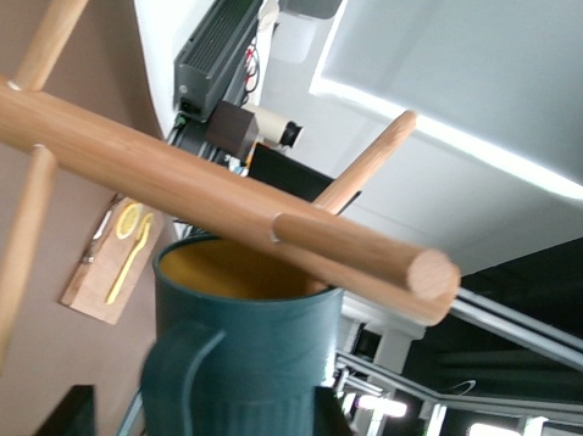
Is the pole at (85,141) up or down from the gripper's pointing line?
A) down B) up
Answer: B
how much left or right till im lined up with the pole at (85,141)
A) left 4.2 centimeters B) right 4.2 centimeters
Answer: A
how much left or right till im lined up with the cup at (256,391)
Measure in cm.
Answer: right 1.8 centimeters
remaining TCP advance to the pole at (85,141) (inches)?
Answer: 0.4 inches
